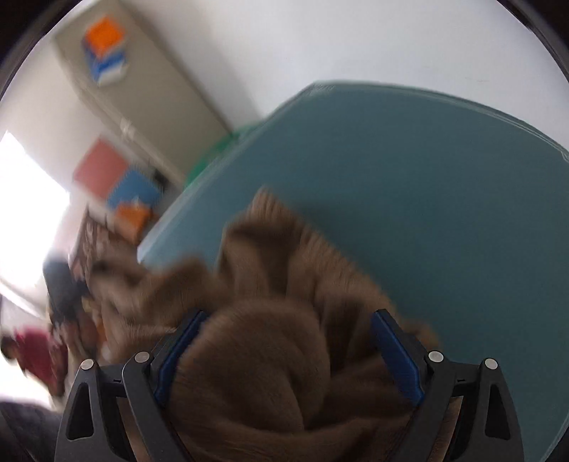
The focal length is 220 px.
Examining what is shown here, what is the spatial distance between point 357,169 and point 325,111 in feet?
0.590

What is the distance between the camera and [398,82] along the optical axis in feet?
1.017

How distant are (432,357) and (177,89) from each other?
1.097 metres

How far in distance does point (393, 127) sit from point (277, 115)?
25.0 centimetres

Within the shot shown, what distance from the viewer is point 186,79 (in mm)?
674

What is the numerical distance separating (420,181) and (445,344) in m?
0.163

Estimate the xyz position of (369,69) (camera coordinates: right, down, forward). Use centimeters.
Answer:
(18.3, -38.9, 32.7)

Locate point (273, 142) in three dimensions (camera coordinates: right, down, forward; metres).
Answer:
(-0.019, -0.184, 0.344)

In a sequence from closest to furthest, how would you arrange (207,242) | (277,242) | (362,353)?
1. (362,353)
2. (277,242)
3. (207,242)

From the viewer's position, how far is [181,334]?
0.278 ft

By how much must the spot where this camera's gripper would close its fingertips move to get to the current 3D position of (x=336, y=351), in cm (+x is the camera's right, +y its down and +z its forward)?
(3.2, 2.9, -0.1)

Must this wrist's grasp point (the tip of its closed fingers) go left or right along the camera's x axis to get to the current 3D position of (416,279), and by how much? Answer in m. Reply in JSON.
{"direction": "right", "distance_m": 0.107}

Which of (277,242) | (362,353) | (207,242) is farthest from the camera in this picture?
(207,242)

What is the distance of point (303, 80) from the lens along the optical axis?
0.488 metres

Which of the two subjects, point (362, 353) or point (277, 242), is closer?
point (362, 353)

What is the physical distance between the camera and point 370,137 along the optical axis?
0.254m

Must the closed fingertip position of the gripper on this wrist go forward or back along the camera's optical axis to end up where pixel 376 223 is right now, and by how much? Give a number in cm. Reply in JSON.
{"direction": "forward", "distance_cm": 6.7}

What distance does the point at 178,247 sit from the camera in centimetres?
32.3

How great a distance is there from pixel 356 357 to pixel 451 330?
0.083 metres

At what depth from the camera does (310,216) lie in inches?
9.24

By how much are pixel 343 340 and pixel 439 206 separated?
0.158m

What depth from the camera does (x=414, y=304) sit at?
5.83 inches

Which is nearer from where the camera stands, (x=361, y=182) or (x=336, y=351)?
(x=336, y=351)

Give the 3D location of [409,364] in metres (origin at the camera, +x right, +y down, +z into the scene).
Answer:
(0.047, 0.043, 0.065)

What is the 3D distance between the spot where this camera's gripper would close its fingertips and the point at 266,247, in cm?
7.6

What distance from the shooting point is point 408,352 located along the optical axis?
7.1 cm

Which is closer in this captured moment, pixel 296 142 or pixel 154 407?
pixel 154 407
